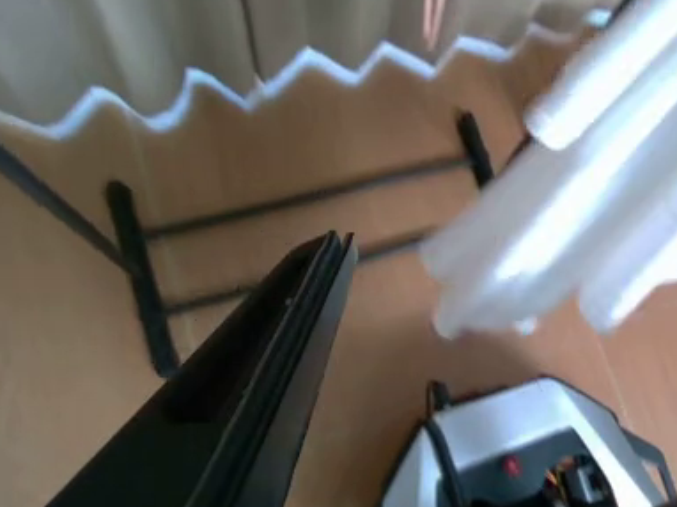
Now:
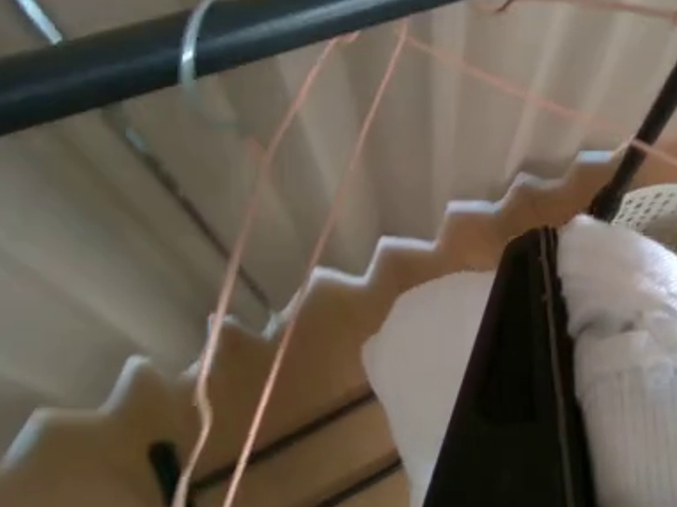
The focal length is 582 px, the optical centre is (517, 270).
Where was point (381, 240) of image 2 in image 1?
[382, 41]
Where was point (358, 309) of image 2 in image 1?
[345, 105]
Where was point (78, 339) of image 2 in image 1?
[49, 29]
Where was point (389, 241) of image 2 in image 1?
[388, 46]
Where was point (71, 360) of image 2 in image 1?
[35, 55]
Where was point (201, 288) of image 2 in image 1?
[196, 13]
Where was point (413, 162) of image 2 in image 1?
out of view
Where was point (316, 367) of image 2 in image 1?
[292, 149]
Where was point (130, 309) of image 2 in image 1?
[119, 4]
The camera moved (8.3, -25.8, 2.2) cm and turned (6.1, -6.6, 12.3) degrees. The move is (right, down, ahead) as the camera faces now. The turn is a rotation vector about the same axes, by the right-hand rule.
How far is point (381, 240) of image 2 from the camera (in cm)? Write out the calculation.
In image 1: (382, 41)
Lens distortion: small
Corrected for the turn = (382, 41) rotated by (-6.1, 6.6, -12.3) degrees = (417, 139)
Disparity in y = 139 - 240 = -101 px
Pixels from centre = 139 - 270 = -131 px
Depth = (focal length * move down - pixels from centre * move ahead) / disparity = (582 * (-25.8) - (-131) * 2.2) / (-101) = (-15015.6 - (-288.2)) / (-101) = -14727.4 / (-101) = 145.8 cm
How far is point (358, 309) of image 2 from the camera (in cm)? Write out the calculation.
In image 1: (345, 105)
Lens distortion: small
Corrected for the turn = (345, 105) rotated by (-6.1, 6.6, -12.3) degrees = (395, 205)
Disparity in y = 205 - 309 = -104 px
Pixels from centre = 205 - 270 = -65 px
Depth = (focal length * move down - pixels from centre * move ahead) / disparity = (582 * (-25.8) - (-65) * 2.2) / (-104) = (-15015.6 - (-143)) / (-104) = -14872.6 / (-104) = 143.0 cm
